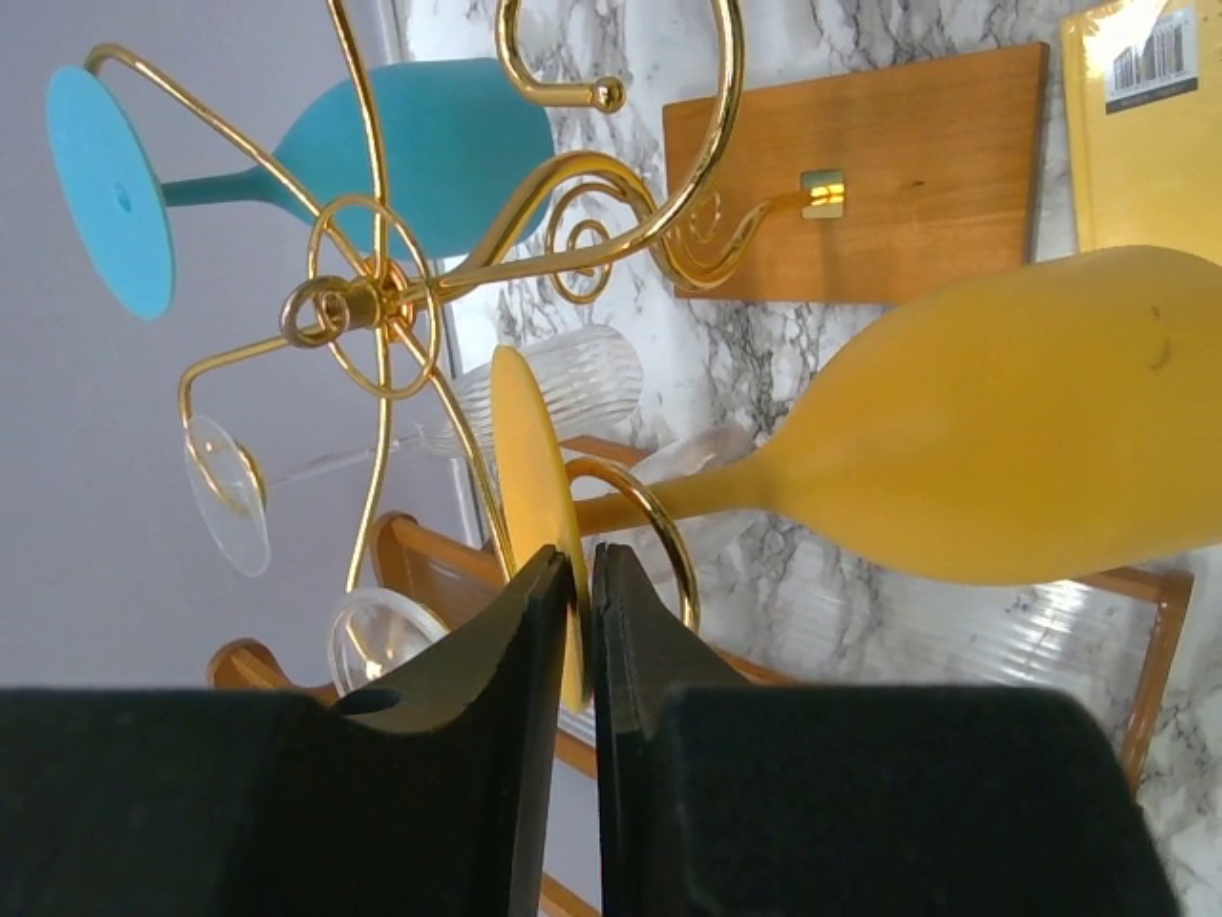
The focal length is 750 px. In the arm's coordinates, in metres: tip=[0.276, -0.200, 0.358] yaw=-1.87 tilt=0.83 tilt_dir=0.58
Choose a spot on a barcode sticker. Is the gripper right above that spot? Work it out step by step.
Barcode sticker: at (1152, 71)
Where the gripper would land: (630, 534)
Offset right in the picture ~ 0.038 m
Offset up in the picture ~ 0.112 m
Picture right, in the arm's axes = (cos(yaw), sin(yaw)) = (cos(-1.87), sin(-1.87)) = (-0.295, -0.956)
Picture up, in the arm's axes = (-sin(yaw), cos(yaw)) = (0.956, -0.295)
Move = offset right * picture right + offset up * picture up = 0.038 * (-0.295, -0.956) + 0.112 * (0.956, -0.295) = (0.096, -0.069) m
Goal = tip + move = (0.276, -0.200) + (0.096, -0.069) = (0.372, -0.269) m
Length of the move = sqrt(0.096**2 + (-0.069)**2) = 0.118 m
Lined up (within 0.02 m)? 0.118 >= 0.02, so no
